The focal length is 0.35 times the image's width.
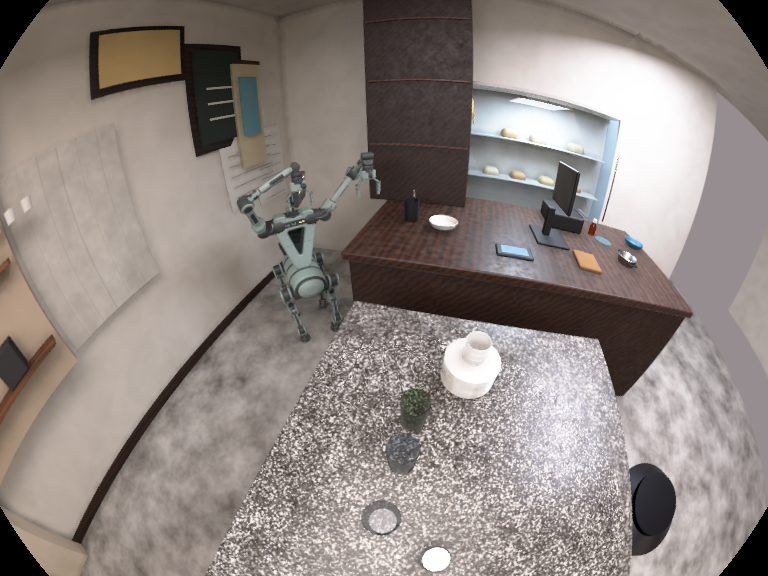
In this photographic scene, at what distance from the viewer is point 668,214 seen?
1695 mm

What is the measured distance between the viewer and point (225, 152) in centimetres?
183.3

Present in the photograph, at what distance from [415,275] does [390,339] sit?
0.502 metres

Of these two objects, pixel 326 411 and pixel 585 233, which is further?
pixel 585 233

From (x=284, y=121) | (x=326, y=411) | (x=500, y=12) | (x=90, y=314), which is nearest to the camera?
(x=326, y=411)

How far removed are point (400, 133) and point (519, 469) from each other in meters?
2.019

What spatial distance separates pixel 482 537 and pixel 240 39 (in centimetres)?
345.2

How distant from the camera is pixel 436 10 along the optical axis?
1.066 meters

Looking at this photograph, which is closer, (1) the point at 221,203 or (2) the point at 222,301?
(1) the point at 221,203

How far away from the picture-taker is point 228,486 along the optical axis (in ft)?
3.670

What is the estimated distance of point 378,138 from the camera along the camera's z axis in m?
1.783

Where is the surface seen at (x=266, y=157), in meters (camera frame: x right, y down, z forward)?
(-1.201, -1.334, 2.316)

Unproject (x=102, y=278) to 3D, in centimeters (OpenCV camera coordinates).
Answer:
(-171.9, -5.8, 96.9)

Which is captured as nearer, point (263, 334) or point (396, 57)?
point (396, 57)

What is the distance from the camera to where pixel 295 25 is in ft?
5.726

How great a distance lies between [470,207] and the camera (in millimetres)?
1941

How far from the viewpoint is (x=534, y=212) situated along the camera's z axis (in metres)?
1.924

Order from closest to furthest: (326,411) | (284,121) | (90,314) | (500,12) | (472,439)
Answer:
(472,439)
(326,411)
(90,314)
(500,12)
(284,121)

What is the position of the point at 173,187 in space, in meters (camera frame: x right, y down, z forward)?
(-1.572, -0.750, 1.452)

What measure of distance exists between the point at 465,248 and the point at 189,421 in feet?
7.388

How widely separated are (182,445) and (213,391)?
521mm

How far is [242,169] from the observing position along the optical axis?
2.094 meters

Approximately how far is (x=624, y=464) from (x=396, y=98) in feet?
7.539
